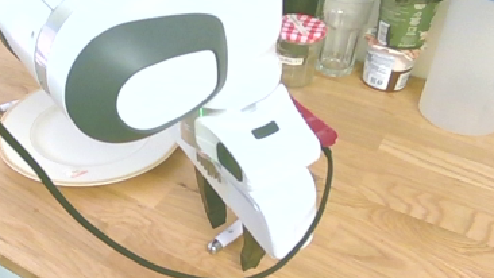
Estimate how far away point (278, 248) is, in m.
0.410
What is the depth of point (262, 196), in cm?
38.7
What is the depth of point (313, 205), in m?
0.402
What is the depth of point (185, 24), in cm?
31.1
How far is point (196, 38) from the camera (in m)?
0.313
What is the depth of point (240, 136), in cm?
38.7
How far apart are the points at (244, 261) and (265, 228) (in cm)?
12.2
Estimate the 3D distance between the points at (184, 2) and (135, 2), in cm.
3.0
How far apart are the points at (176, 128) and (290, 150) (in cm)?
17.9
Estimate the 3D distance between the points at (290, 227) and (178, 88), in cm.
15.0
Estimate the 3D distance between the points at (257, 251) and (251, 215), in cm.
7.1
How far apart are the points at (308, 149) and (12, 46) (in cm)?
22.4
